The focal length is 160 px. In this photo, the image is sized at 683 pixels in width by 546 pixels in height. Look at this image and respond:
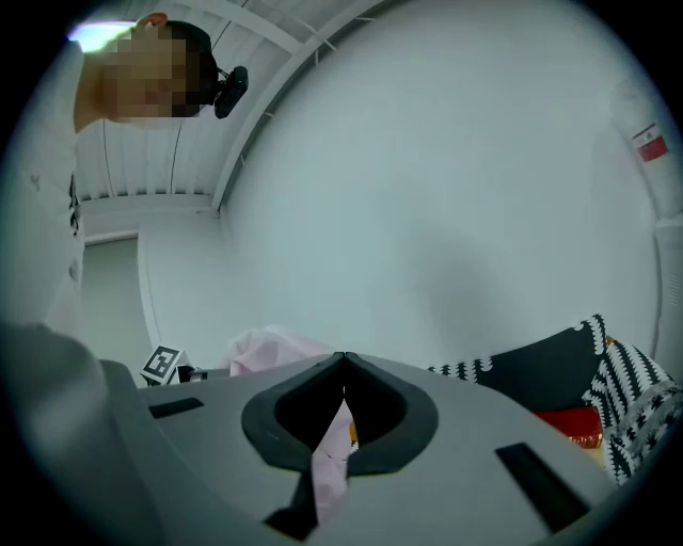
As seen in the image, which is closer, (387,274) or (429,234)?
(429,234)

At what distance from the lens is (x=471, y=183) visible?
42.7cm

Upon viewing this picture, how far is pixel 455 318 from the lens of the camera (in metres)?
0.53

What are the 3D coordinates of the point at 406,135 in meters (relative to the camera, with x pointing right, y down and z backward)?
(0.261, -0.569, -0.522)

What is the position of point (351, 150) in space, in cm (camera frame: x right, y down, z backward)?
(4.3, -60.3, -68.1)

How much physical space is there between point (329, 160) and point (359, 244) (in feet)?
1.64

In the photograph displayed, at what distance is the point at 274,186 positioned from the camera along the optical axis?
1.06 meters

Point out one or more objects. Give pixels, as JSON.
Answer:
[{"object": "cloth", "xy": [271, 347]}]

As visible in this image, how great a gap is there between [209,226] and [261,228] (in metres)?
1.07

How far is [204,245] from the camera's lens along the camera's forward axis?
1506 millimetres

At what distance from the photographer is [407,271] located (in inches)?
24.38

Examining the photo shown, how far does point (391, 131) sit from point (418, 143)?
147 millimetres

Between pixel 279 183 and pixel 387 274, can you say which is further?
pixel 279 183

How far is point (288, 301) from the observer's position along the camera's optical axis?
1.10 metres

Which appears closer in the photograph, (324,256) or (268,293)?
(324,256)

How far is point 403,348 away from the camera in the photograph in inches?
26.27

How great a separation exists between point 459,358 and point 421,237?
20.31 inches

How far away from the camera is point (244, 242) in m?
1.42
